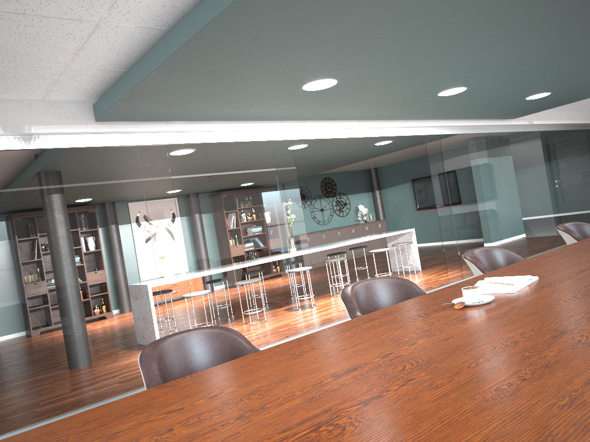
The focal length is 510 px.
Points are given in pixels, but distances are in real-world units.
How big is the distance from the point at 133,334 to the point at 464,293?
105 inches

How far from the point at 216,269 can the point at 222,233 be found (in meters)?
0.30

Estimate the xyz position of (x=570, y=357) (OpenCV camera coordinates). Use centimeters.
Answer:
(60, 30, 112)

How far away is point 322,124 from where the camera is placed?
4960 millimetres

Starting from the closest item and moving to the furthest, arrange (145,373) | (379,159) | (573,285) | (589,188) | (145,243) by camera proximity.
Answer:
(145,373) → (573,285) → (145,243) → (589,188) → (379,159)

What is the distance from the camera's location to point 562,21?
3.07 metres

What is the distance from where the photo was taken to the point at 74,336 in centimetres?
348

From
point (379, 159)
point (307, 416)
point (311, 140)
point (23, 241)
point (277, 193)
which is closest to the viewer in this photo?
point (307, 416)

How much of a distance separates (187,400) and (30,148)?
280cm

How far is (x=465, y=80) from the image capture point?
13.9 ft

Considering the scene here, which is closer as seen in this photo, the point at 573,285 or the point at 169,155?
the point at 573,285

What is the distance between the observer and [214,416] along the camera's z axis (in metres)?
1.11

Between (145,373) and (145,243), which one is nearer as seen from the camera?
(145,373)

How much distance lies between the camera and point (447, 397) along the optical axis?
1.00 meters

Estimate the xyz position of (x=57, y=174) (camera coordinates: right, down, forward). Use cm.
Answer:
(-164, -32, 353)

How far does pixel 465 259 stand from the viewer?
2.96 m

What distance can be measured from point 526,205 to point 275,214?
4.43 meters

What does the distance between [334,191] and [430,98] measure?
833cm

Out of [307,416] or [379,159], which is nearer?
[307,416]

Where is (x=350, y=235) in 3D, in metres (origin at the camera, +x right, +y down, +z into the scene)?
(1.38, 0.36, 12.65)

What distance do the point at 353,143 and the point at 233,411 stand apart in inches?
238

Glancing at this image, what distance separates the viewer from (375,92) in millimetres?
4119

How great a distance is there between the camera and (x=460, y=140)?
6497 millimetres
